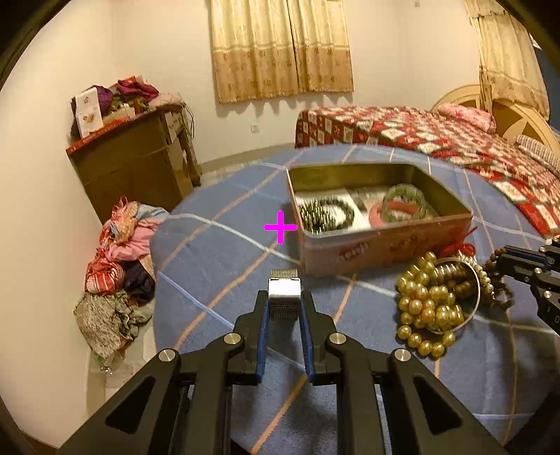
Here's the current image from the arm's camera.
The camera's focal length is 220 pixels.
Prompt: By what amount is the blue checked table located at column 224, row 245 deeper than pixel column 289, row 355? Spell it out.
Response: Ninety-eight millimetres.

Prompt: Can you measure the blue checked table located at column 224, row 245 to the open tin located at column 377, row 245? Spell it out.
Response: One hundred fifty-seven millimetres.

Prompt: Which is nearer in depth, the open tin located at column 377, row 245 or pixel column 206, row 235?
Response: The open tin located at column 377, row 245.

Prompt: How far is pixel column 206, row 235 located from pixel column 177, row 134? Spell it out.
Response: One thousand four hundred ninety-nine millimetres.

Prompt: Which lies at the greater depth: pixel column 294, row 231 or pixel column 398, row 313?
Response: Pixel column 294, row 231.

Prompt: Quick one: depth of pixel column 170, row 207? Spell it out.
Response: One thousand one hundred nineteen millimetres.

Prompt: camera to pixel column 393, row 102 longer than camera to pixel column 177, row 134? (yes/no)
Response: Yes.

